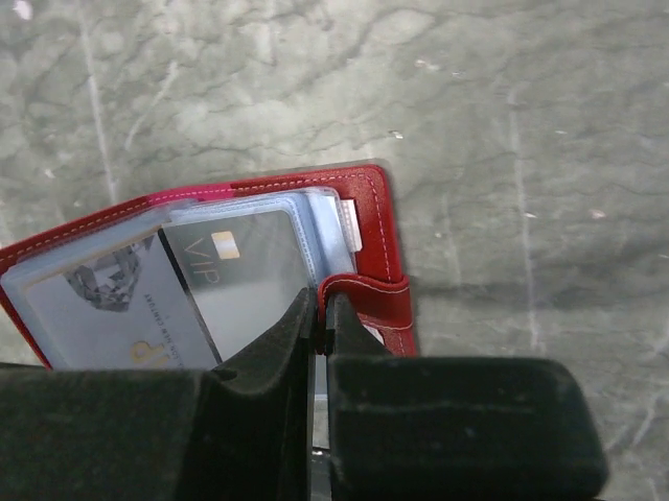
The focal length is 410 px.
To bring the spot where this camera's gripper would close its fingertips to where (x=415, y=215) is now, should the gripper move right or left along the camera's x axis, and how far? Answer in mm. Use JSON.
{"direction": "right", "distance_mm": 27}

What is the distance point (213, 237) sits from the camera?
0.508ft

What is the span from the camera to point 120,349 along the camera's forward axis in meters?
0.146

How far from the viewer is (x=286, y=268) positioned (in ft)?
0.507

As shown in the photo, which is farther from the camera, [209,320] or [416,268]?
[209,320]

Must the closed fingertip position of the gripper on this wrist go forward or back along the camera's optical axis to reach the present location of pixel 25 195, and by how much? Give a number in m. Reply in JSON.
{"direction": "forward", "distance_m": 0.054}

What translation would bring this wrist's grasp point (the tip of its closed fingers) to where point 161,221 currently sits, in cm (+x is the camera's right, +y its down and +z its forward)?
(-6.4, -2.6, 0.3)

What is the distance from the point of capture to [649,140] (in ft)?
0.341

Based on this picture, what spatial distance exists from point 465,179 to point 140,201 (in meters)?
0.122

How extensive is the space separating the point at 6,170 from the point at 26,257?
4.06 inches

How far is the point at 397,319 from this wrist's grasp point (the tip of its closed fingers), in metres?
0.025

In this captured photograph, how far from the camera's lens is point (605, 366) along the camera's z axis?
0.139m

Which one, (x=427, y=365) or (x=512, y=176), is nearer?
(x=427, y=365)

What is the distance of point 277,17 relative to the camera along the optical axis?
0.121m

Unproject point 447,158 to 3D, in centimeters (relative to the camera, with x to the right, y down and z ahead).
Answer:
(3.2, -2.7, 12.4)

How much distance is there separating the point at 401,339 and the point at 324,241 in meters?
0.048

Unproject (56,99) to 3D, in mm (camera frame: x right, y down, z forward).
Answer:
(-116, -60, 166)

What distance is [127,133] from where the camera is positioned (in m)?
0.162

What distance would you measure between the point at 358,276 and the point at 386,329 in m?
0.024

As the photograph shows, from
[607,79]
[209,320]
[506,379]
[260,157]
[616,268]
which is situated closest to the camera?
[506,379]

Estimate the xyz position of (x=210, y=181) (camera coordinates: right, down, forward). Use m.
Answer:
(-0.051, -0.026, 0.158)

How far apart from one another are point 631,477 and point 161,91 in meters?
0.230

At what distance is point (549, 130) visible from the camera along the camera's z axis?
0.111 m

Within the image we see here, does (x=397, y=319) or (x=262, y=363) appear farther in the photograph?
(x=397, y=319)

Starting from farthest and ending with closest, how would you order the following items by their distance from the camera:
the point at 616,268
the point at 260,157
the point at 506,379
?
the point at 260,157
the point at 616,268
the point at 506,379

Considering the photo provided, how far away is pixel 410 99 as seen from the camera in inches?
4.69

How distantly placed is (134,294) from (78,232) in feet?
0.093
